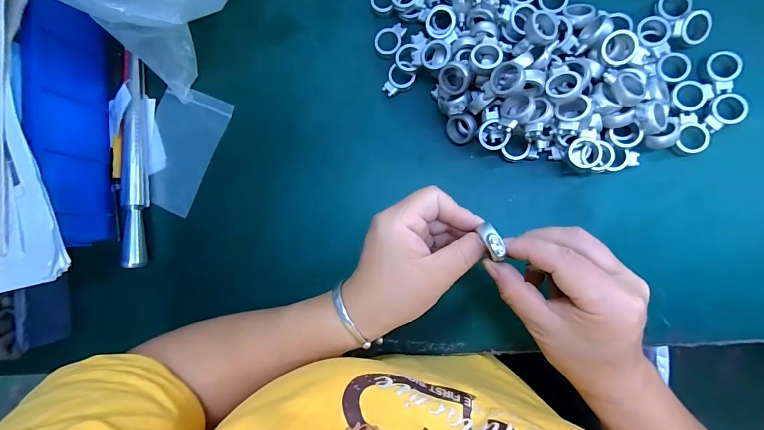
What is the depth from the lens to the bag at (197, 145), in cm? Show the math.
Edge pixels: (204, 93), (153, 204)
Actual span across the view ≈ 12.7 cm
Apparent span = √((204 - 153)² + (204 - 93)²) = 122 px
Focal length ≈ 360 px
Distance = focal length × actual span / apparent span = 360 × 12.7 / 122 = 37.5 cm
